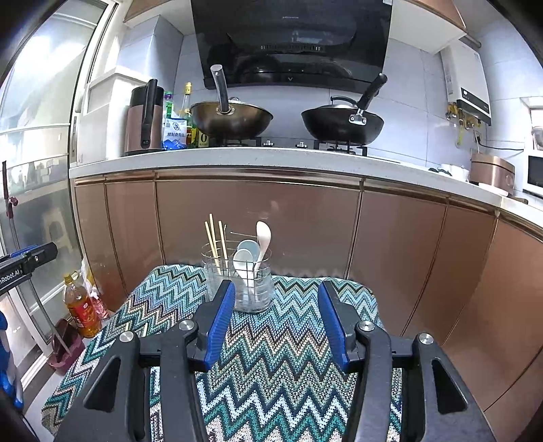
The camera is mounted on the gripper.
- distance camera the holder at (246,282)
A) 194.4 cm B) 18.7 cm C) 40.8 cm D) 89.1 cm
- C)
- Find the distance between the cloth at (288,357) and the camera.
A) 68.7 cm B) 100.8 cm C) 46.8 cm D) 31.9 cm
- D)
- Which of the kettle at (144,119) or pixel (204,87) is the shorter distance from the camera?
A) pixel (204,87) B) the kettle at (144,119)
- B)
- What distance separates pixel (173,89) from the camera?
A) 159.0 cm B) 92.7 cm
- B)
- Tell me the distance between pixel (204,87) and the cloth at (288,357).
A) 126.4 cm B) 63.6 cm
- A)
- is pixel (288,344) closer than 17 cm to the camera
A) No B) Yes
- A)
